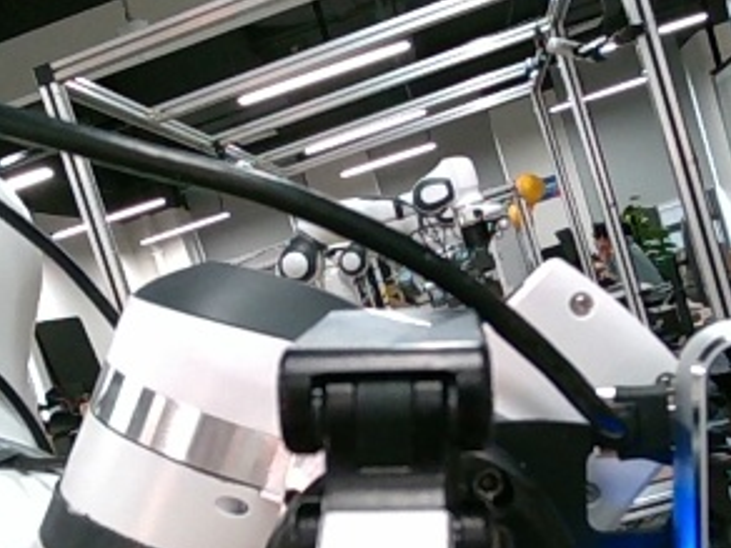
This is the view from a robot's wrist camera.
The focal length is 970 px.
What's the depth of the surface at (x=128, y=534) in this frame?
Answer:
0.338 meters
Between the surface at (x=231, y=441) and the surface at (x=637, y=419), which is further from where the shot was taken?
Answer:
the surface at (x=231, y=441)
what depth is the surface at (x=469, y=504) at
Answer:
0.197 meters
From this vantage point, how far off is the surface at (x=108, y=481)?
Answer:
0.341 meters
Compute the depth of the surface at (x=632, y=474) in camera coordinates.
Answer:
0.210 meters
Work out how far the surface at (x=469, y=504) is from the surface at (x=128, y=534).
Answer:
0.183 meters
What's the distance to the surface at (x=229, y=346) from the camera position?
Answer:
0.337 meters
